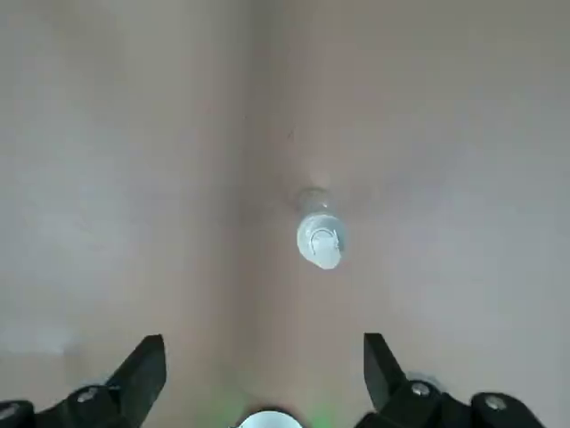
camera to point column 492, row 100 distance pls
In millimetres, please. Its depth is about 561 mm.
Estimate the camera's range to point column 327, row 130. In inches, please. Roughly 23.1 in.
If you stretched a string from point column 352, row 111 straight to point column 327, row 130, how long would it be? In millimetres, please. 51 mm
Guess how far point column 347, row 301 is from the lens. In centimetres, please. It's 64.8 cm away.
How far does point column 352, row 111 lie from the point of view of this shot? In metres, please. Point column 352, row 111 sits about 0.578 m away.
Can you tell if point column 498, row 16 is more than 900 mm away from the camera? no
